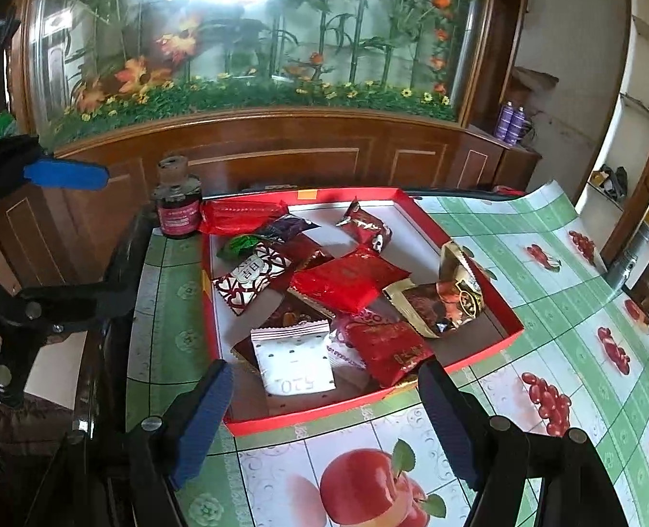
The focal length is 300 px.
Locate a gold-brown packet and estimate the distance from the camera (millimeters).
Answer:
(454, 295), 221 millimeters

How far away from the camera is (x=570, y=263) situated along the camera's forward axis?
15.69 inches

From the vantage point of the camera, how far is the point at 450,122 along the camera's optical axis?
118.7 centimetres

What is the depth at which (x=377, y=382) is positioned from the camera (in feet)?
0.628

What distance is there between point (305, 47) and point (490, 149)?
38.41 inches

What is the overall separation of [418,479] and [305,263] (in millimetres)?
200

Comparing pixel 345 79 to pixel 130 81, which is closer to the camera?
pixel 130 81

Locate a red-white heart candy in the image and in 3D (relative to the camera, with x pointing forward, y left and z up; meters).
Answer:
(252, 276), at (0.246, 0.060, -0.011)

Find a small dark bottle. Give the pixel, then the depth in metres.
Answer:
[179, 199], 0.284 metres

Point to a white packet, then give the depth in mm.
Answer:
(293,360), 183 mm

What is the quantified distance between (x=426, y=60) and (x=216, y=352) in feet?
4.498

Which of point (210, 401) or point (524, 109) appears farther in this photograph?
point (524, 109)

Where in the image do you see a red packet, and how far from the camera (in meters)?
(349, 281), 0.237 meters

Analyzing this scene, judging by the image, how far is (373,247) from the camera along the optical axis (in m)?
0.312

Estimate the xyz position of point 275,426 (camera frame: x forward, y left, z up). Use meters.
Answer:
(0.169, 0.032, -0.104)

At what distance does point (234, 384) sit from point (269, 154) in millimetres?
939

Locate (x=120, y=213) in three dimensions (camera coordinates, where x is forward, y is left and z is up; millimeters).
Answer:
(876, 733, 194)

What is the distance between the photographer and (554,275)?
35.9 centimetres

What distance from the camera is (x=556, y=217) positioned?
484mm

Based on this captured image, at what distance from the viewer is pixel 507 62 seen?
3.381 feet

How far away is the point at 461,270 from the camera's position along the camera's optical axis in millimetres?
235

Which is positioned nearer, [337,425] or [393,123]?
[337,425]

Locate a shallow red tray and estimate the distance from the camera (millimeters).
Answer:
(478, 356), 209 millimeters
